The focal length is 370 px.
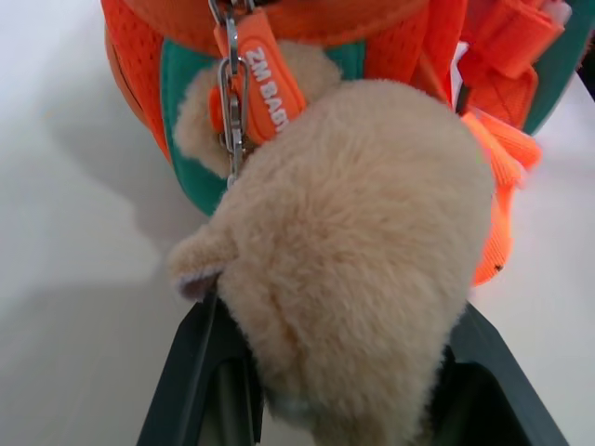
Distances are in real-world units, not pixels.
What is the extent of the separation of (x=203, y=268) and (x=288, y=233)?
0.019 metres

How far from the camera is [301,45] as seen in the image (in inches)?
3.23

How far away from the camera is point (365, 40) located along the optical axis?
86 millimetres

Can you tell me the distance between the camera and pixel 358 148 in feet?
0.206

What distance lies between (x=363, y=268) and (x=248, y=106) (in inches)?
1.69

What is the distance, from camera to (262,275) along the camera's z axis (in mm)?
61

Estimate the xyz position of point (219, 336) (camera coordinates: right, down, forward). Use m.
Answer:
(-0.013, 0.019, 0.063)

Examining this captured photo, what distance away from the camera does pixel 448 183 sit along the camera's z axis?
0.062 metres

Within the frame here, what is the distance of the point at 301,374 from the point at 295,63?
6.4 cm

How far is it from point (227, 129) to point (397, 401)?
64 millimetres

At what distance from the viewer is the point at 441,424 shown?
0.209 ft

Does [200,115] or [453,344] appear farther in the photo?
[200,115]

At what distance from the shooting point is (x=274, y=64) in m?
0.074

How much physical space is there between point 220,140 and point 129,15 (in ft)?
0.129

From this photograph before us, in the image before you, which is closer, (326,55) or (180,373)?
(180,373)

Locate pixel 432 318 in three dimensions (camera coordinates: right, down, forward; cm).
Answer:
(2.1, 1.5, 5.7)

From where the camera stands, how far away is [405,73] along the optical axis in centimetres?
9.6

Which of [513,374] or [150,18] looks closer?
[513,374]

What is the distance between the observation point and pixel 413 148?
6.3 cm

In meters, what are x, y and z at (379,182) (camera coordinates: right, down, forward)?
(0.013, -0.007, 0.060)

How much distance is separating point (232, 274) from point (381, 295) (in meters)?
0.026
